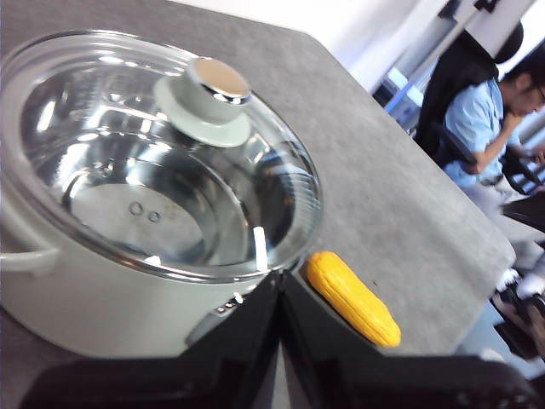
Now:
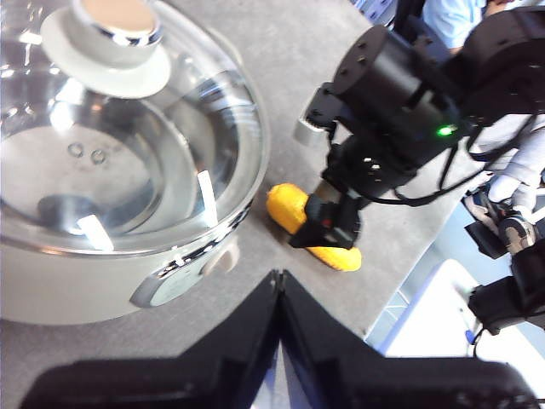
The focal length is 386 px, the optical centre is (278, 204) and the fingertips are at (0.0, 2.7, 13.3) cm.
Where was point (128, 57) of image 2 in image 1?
[221, 113]
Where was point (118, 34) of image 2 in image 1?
[219, 93]
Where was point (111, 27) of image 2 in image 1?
[215, 87]
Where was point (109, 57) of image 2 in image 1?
[206, 111]
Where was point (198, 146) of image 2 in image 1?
[253, 210]
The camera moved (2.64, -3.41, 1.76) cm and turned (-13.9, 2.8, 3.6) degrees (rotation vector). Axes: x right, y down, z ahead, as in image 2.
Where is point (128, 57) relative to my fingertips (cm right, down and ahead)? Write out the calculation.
Match in image 1: (221, 113)
Lens distortion: small
Corrected for the turn = (221, 113) rotated by (13.9, -2.8, -3.6) degrees = (186, 10)
Shift in x = 186 - 128 = 58 px
Pixels from centre = 186 - 278 = -92 px
Depth = (focal length × move right - pixels from centre × move ahead) / shift = (386 × 2.64 - (-92) × 1.76) / 58 = (1019.04 - (-161.92)) / 58 = 1180.96 / 58 = 20.4 cm
Right of the camera = (x - centre x) × depth / focal length = (128 - 278) × 20.4 / 386 = -7.9 cm
Down from the camera = (y - centre y) × depth / focal length = (57 - 204) × 20.4 / 386 = -7.8 cm
Offset = (right, down, depth) - fingertips = (-7.9, -7.8, 20.4) - (0.0, 2.7, 13.3) = (-7.9, -10.5, 7.1) cm
Between the fingers? no
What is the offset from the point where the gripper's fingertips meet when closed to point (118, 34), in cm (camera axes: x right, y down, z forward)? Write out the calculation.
Match in image 1: (219, 93)
Lens distortion: small
Corrected for the turn = (219, 93) rotated by (13.9, -2.8, -3.6) degrees = (181, -15)
Shift in x = 181 - 118 = 63 px
Pixels from centre = 181 - 278 = -97 px
Depth = (focal length × move right - pixels from centre × move ahead) / shift = (386 × 2.64 - (-97) × 1.76) / 63 = (1019.04 - (-170.72)) / 63 = 1189.76 / 63 = 18.9 cm
Right of the camera = (x - centre x) × depth / focal length = (118 - 278) × 18.9 / 386 = -7.8 cm
Down from the camera = (y - centre y) × depth / focal length = (34 - 204) × 18.9 / 386 = -8.3 cm
Offset = (right, down, depth) - fingertips = (-7.8, -8.3, 18.9) - (0.0, 2.7, 13.3) = (-7.8, -11.0, 5.6) cm
Between the fingers? no
